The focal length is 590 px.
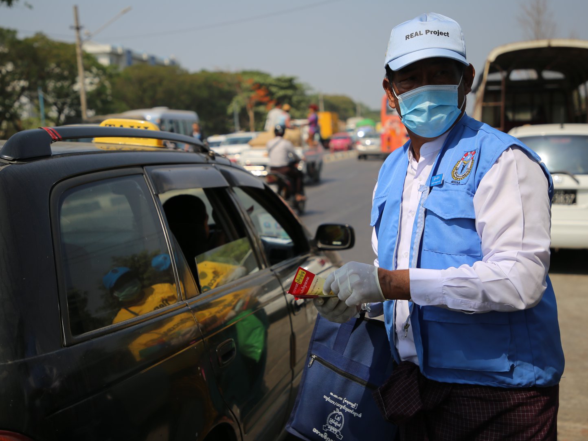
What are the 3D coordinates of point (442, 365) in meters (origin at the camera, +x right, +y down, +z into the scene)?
(0.42, 0.41, 1.67)

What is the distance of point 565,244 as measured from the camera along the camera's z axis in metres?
7.06

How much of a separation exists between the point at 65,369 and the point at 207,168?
1.40 metres

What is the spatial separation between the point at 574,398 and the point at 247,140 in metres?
21.4

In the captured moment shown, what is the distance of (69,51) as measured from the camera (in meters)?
40.5

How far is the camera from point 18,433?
1.43 metres

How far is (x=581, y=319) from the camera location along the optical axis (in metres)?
5.66

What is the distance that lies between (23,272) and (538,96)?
14.9 metres

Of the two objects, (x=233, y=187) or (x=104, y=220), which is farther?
(x=233, y=187)

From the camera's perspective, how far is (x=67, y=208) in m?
1.84

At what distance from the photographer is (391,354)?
187 cm

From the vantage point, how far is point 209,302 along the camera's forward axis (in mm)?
2285

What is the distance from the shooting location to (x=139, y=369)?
70.6 inches

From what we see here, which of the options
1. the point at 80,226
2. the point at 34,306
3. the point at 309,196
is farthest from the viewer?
the point at 309,196

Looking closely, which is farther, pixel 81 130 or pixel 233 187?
pixel 233 187

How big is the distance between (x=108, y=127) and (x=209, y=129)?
74699 mm

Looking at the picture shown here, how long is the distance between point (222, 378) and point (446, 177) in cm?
110

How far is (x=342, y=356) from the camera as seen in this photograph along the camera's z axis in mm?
1905

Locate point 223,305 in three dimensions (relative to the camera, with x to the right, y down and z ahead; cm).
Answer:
(-28, 33, 235)

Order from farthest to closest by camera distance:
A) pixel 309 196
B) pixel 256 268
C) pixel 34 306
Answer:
pixel 309 196, pixel 256 268, pixel 34 306

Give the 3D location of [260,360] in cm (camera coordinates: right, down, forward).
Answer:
(-14, 59, 251)

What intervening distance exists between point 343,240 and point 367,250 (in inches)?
204

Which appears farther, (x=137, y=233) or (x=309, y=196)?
(x=309, y=196)
